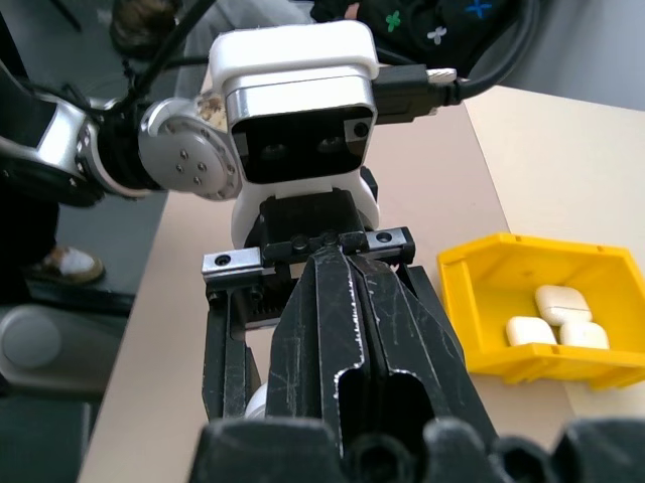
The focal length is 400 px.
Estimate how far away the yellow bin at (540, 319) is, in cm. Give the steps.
Physical size ~ 11.9 cm
Opposite edges: (537, 377), (546, 240)
Size in pixels = sqrt((546 - 537)**2 + (377 - 240)**2) = 137 px
Distance from the camera = focal length * physical size / size in pixels = 400 * 11.9 / 137 = 34.7 cm
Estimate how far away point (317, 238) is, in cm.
13.2
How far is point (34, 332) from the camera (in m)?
0.418
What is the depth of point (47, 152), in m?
0.254
